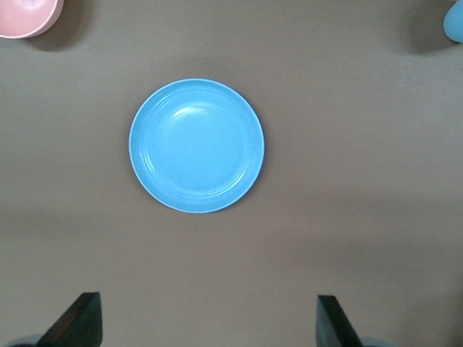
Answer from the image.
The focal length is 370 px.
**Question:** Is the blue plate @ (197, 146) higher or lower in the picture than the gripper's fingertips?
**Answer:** higher

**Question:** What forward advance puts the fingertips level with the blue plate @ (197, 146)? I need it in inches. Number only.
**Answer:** 15.8

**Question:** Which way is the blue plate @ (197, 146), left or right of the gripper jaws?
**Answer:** left

